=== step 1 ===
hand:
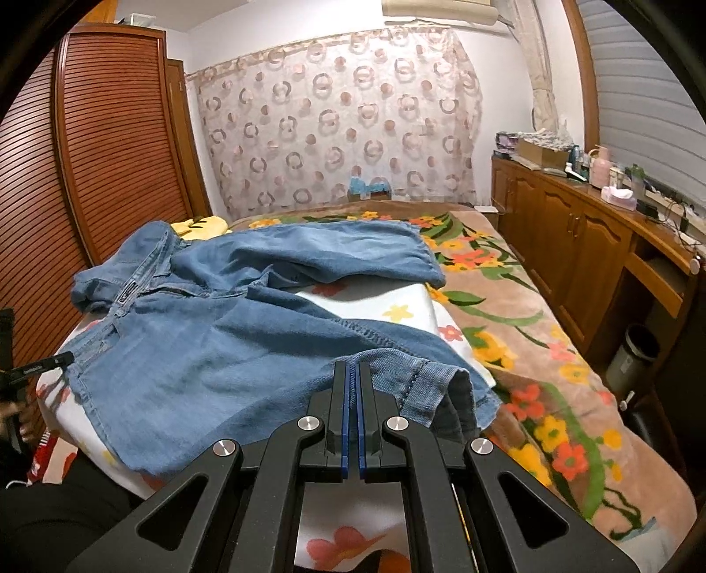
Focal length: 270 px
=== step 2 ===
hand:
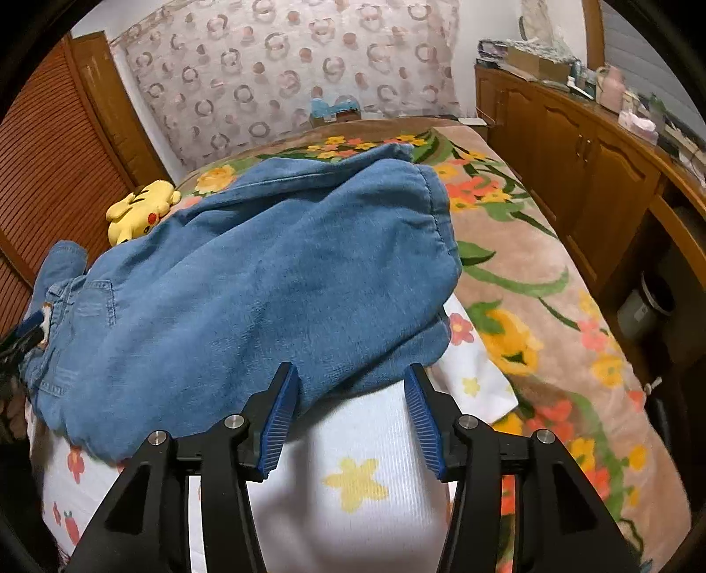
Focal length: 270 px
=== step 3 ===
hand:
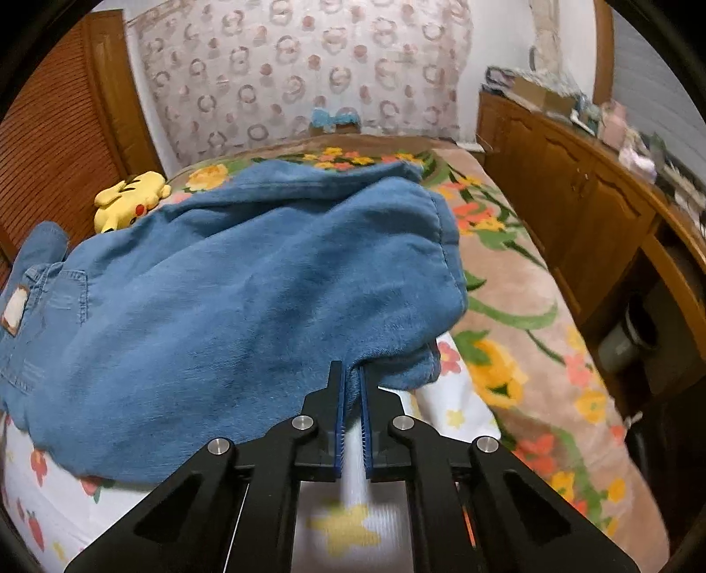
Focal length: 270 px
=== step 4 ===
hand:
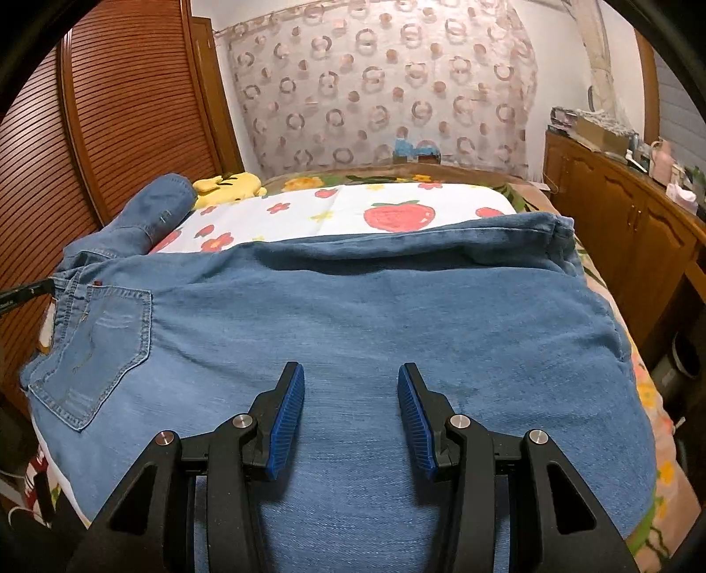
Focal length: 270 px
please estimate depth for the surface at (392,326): approx. 161 mm
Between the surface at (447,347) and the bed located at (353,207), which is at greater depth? the bed located at (353,207)
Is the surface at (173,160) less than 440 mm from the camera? no
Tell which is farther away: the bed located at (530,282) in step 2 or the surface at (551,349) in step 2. the bed located at (530,282) in step 2
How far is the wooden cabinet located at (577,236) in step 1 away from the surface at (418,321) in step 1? approx. 1243 mm
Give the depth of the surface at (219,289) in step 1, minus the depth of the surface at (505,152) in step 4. -1137 mm
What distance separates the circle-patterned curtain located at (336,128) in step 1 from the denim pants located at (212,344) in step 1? approx. 2081 mm
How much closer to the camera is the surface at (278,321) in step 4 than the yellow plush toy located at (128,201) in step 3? 583 mm
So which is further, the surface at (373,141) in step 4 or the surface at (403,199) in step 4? the surface at (373,141) in step 4
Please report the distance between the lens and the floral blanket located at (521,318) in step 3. approx. 473 mm
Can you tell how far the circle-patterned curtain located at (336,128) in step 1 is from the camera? approx. 1823 mm
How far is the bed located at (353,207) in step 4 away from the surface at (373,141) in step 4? approx. 1849 mm
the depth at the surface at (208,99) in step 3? approx. 1363 mm
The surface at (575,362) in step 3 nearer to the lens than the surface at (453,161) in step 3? yes
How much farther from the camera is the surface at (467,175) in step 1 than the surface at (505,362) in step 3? 1454 mm
